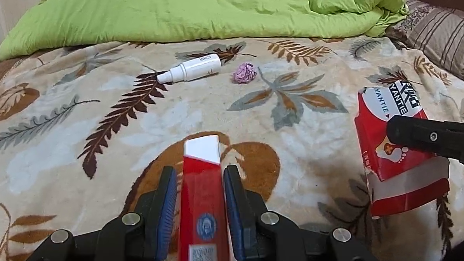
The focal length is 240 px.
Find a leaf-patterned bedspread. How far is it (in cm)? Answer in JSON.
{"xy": [66, 132], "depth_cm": 25.0}
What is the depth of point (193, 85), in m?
0.35
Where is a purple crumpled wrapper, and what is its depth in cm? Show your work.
Location: (244, 73)
Edges: (236, 83), (253, 64)
Size in pixels = √((253 − 236)² + (83 − 64)²) = 25 px
Physical size ≈ 3.7 cm
Distance = focal length × physical size ÷ size in pixels = 240 × 3.7 ÷ 25 = 35.5 cm
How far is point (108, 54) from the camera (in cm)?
47.1
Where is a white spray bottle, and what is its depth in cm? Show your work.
Location: (190, 70)
Edges: (157, 81), (220, 61)
Size in pixels = √((220 − 157)² + (81 − 61)²) = 66 px
Physical size ≈ 10.1 cm
Distance = focal length × physical size ÷ size in pixels = 240 × 10.1 ÷ 66 = 36.7 cm
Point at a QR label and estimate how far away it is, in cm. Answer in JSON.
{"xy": [202, 258], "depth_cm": 9.0}
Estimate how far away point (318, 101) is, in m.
0.29
